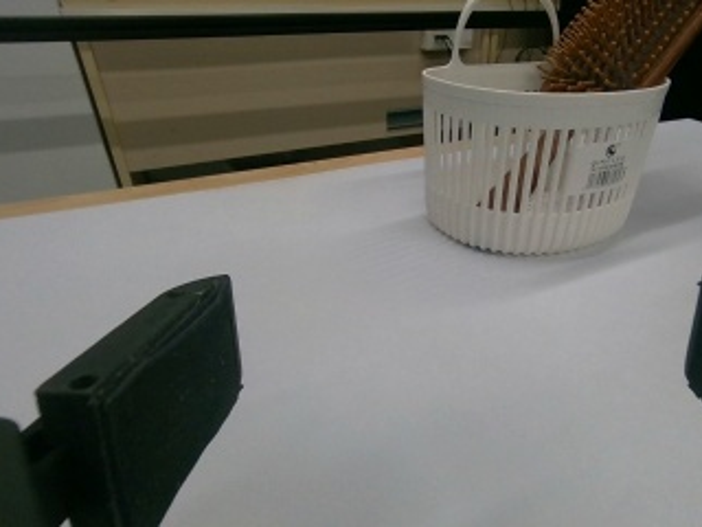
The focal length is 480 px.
If a crop mistakenly cut the handle out of the photo, which half was removed, left or right?

Right.

Using clock directions with 12 straight ahead, is the handle nearer 3 o'clock or 9 o'clock for someone behind the camera facing the same way?

3 o'clock.

